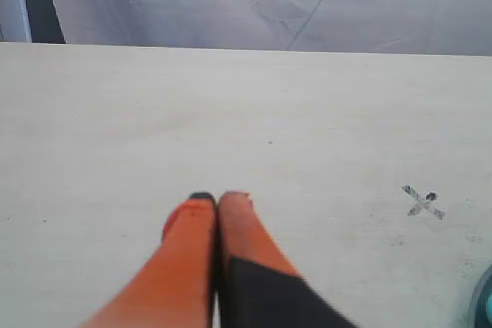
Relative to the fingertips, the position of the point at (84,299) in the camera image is lower.
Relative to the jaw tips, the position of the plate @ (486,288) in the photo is lower.
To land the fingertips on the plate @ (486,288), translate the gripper 17.7 centimeters right, 16.0 centimeters down and 16.0 centimeters forward.
